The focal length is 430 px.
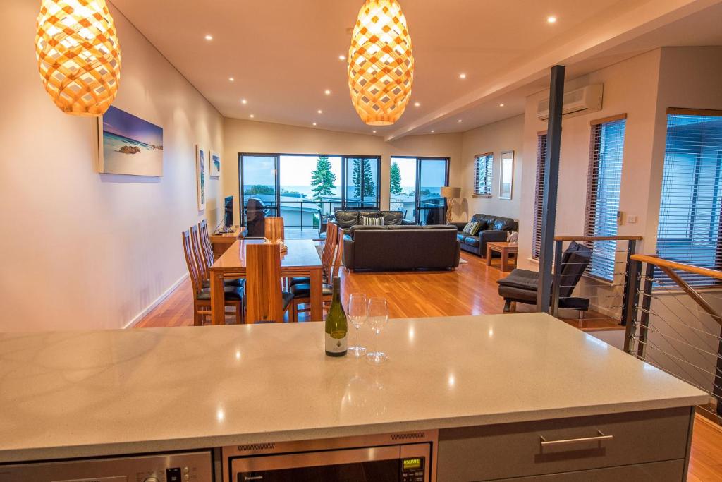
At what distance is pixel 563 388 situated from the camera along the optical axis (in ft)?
4.01

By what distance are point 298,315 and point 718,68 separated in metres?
5.09

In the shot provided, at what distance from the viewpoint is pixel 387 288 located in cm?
610

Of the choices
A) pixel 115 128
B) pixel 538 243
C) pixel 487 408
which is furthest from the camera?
pixel 538 243

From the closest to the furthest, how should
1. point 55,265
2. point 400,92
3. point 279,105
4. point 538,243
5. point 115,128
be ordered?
point 400,92
point 55,265
point 115,128
point 538,243
point 279,105

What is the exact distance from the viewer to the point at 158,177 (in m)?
5.16

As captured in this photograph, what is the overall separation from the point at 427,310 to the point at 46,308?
361 centimetres

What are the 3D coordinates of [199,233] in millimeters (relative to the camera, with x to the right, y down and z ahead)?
(-1688, -81, 4523)

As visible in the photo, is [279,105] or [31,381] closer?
[31,381]

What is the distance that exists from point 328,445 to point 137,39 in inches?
193

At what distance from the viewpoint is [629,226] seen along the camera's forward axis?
188 inches

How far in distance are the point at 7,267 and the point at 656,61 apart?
5741 mm

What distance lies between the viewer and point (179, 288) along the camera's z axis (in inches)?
240

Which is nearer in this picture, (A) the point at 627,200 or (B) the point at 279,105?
(A) the point at 627,200

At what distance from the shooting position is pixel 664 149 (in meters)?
4.49

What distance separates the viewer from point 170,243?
19.0 ft

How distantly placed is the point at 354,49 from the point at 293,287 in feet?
10.3

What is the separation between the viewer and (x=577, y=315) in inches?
202

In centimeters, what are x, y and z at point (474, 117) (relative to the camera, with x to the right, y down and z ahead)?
(238, -259, 910)

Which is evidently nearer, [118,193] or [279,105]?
[118,193]

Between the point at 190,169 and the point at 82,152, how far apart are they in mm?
3432

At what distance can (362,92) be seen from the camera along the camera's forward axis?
133cm

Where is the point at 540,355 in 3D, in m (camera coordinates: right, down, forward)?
(0.61, 0.39, 1.47)
